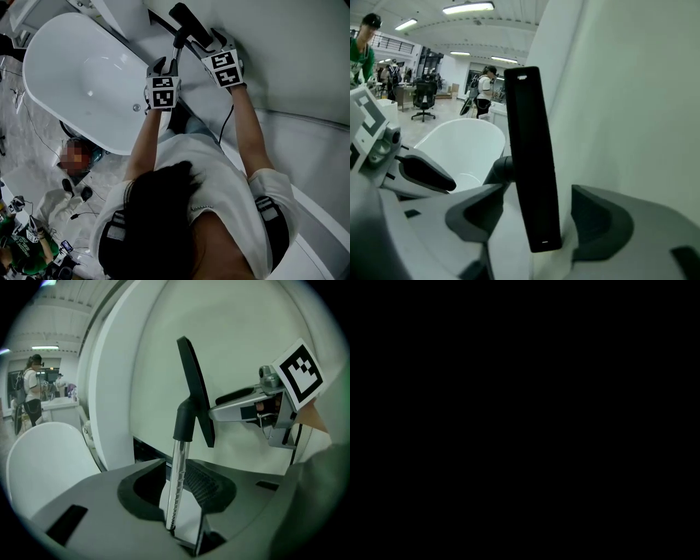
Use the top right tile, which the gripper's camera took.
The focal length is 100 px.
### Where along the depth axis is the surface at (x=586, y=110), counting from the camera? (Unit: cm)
About 16.7 cm.

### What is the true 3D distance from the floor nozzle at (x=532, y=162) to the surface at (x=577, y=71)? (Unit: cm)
About 29.2 cm.

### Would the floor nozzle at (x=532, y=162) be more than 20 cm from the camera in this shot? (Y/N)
N.

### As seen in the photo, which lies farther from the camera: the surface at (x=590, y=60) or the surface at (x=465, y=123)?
The surface at (x=465, y=123).

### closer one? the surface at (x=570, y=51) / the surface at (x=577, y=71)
The surface at (x=577, y=71).

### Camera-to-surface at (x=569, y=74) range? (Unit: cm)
About 29.3 cm.

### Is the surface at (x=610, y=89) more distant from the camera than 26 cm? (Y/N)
N.

